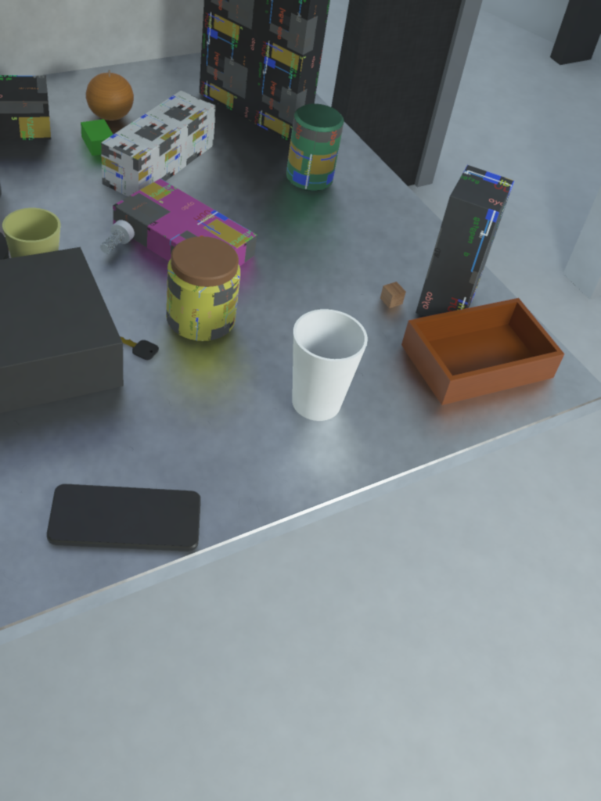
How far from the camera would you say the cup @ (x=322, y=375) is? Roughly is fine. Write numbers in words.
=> One hundred five centimetres.
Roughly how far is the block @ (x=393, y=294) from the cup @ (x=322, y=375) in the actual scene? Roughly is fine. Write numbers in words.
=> Twenty-six centimetres.
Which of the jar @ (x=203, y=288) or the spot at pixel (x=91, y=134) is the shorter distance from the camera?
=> The jar @ (x=203, y=288).
